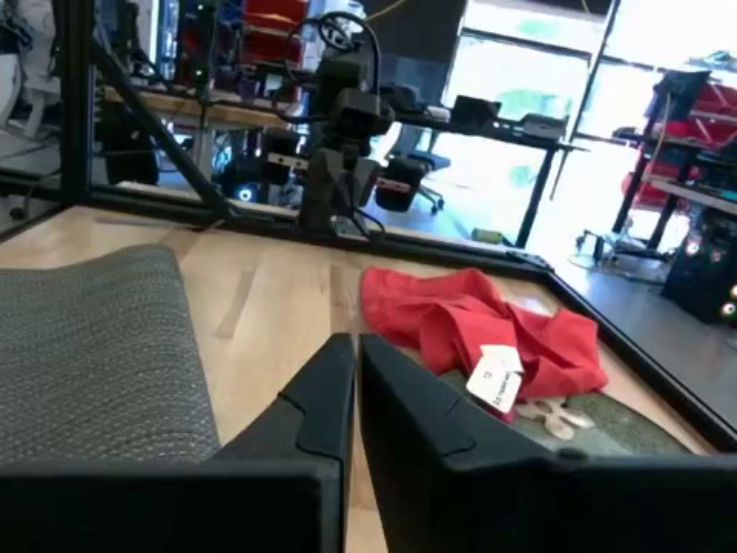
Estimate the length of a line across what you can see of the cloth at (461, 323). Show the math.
Physical size ≈ 24.9 cm
Edge pixels: (360, 294), (599, 364)
Size in pixels = √((599 - 360)² + (364 - 294)²) = 249 px
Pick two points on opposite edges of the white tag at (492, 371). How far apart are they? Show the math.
Physical size ≈ 3.7 cm
Edge pixels: (478, 363), (519, 386)
Size in pixels = √((519 - 478)² + (386 - 363)²) = 47 px
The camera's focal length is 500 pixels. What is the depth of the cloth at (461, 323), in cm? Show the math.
Distance from the camera = focal length × physical size / size in pixels = 500 × 24.9 / 249 = 50.0 cm
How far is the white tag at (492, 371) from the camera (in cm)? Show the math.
Distance from the camera = focal length × physical size / size in pixels = 500 × 3.7 / 47 = 39.4 cm
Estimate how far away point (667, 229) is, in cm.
392.3
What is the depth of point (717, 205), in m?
2.946
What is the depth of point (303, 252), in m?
0.717
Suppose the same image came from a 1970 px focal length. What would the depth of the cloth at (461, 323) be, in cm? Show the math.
Distance from the camera = focal length × physical size / size in pixels = 1970 × 24.9 / 249 = 197.0 cm
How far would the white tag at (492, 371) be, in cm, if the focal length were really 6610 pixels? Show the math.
Distance from the camera = focal length × physical size / size in pixels = 6610 × 3.7 / 47 = 520.4 cm
